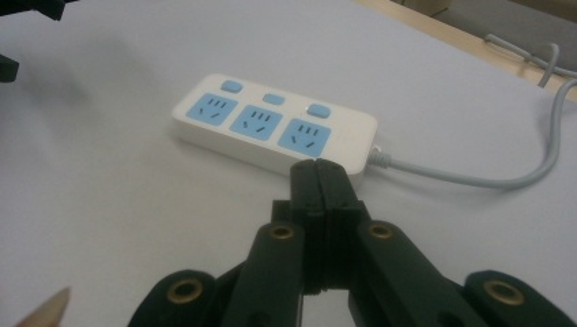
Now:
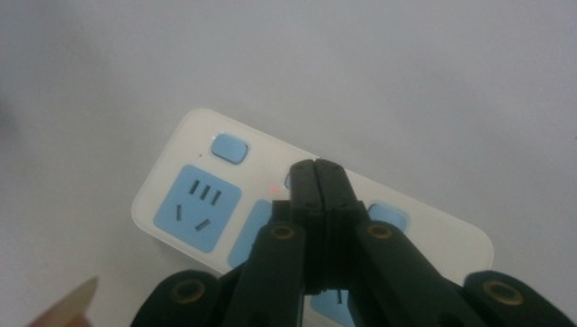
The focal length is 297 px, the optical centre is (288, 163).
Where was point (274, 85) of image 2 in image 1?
[255, 79]
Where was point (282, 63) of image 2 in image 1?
[260, 71]
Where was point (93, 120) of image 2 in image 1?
[141, 94]
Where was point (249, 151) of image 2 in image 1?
[244, 87]
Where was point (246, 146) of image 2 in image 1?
[243, 85]
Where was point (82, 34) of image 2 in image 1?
[139, 58]
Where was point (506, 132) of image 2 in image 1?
[389, 98]
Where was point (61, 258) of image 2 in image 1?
[111, 157]
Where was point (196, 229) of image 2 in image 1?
[211, 117]
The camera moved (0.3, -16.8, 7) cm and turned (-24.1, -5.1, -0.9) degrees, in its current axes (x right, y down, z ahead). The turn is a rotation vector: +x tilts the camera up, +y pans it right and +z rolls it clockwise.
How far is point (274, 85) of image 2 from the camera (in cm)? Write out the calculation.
In image 1: (255, 79)
Lens distortion: small
With the camera's turn undone = (255, 79) rotated by (24.1, 5.1, 0.9) degrees = (280, -85)
Parallax in y = -85 - 85 = -170 px
Pixels from centre = -85 - 163 = -248 px
Depth = (focal length · move down - pixels from centre · move ahead) / parallax = (297 · (-16.8) - (-248) · 7) / (-170) = (-4989.6 - (-1736)) / (-170) = -3253.6 / (-170) = 19.1 cm
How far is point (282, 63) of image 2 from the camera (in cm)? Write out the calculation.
In image 1: (260, 71)
Lens distortion: small
With the camera's turn undone = (260, 71) rotated by (24.1, 5.1, 0.9) degrees = (286, -97)
Parallax in y = -97 - 63 = -160 px
Pixels from centre = -97 - 163 = -260 px
Depth = (focal length · move down - pixels from centre · move ahead) / parallax = (297 · (-16.8) - (-260) · 7) / (-160) = (-4989.6 - (-1820)) / (-160) = -3169.6 / (-160) = 19.8 cm
